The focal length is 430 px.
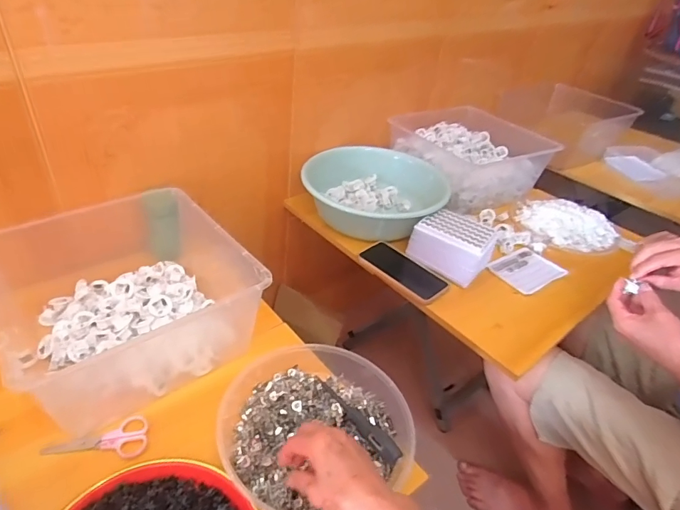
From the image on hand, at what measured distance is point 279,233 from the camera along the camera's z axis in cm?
105.3

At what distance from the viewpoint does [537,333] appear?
740mm

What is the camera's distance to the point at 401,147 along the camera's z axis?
1.051 meters

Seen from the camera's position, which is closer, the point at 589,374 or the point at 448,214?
the point at 589,374

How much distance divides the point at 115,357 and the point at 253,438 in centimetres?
20.9

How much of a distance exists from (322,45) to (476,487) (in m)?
1.013

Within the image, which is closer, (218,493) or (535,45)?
(218,493)

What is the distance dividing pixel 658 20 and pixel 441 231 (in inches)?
55.87

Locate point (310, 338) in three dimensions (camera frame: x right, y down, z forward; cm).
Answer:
(-7.8, 21.4, 110.0)

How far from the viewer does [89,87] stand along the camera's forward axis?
60.0cm

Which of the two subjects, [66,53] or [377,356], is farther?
[377,356]

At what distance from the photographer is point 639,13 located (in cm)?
150.4

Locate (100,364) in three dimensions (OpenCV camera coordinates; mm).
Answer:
(-304, 138, 526)

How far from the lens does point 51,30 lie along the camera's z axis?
0.538 meters

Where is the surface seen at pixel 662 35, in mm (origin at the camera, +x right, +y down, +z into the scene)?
(1117, -762, 1576)

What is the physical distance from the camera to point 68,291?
2.165 feet

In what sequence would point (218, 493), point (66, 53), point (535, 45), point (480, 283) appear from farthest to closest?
point (535, 45) > point (480, 283) > point (66, 53) > point (218, 493)

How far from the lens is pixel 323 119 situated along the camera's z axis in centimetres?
94.6

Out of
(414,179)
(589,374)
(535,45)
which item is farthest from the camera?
(535,45)

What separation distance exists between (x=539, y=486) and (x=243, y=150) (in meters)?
0.880

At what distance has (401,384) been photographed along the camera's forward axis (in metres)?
1.253

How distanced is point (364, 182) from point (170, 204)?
0.476 meters

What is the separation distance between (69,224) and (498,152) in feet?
3.169
